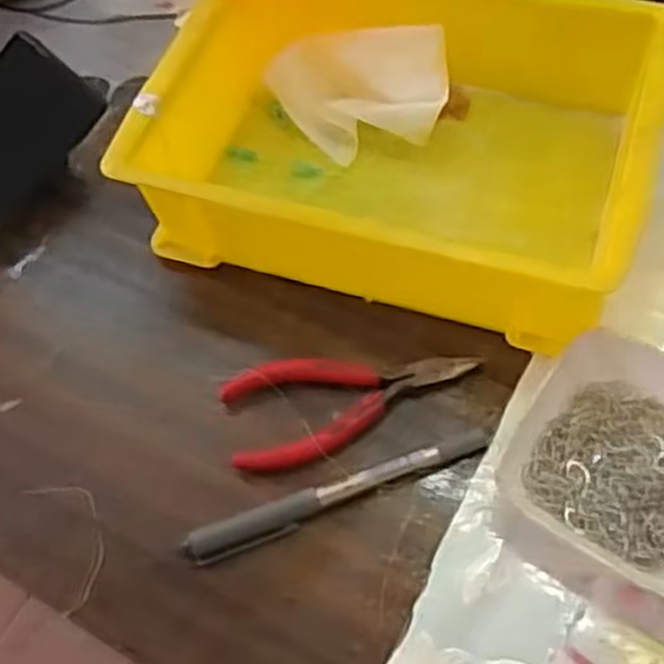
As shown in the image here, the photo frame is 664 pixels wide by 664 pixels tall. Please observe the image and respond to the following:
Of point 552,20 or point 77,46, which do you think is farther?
point 77,46

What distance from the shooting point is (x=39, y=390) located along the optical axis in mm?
437

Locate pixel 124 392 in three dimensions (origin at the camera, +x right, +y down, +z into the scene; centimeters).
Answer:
(-10.0, 2.9, 43.3)

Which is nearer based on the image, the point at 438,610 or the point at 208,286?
the point at 438,610

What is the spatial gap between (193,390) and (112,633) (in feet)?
0.370

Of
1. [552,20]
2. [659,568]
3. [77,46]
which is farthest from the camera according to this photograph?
[77,46]

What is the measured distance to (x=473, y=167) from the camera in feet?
1.548

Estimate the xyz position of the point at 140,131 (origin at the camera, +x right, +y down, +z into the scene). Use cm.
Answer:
(-9.1, -9.6, 41.6)

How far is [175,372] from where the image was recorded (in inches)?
17.06

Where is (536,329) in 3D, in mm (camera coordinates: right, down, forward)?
(93, -2, 391)

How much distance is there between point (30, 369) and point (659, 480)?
29.9cm

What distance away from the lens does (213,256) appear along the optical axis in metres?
0.444

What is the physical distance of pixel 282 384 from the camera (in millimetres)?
412

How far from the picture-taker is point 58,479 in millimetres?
406

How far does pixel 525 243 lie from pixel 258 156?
153 mm

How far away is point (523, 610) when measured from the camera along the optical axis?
355 millimetres

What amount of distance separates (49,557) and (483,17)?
0.338 meters

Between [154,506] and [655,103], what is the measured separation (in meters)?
0.293

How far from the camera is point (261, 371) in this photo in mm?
410

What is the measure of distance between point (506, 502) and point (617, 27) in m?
0.245

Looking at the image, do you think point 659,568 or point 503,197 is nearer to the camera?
point 659,568

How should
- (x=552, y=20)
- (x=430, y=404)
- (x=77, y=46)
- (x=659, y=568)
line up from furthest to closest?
(x=77, y=46), (x=552, y=20), (x=430, y=404), (x=659, y=568)

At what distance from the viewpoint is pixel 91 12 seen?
1.887ft
